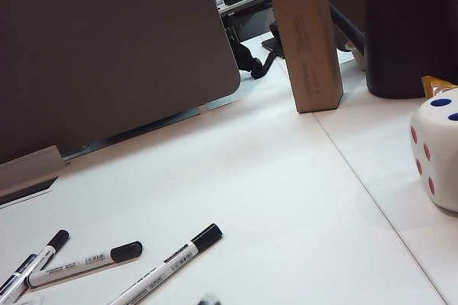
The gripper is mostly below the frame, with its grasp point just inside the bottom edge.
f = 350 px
Q: Distance from the end of the fingers to the white pen at pixel <129, 251>, please. Measure in millimetres. Answer in JSON.
A: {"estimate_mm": 324}
Q: What is the separation between the fingertips and the large die? Measure in millimetres. Answer in JSON.
A: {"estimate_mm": 244}
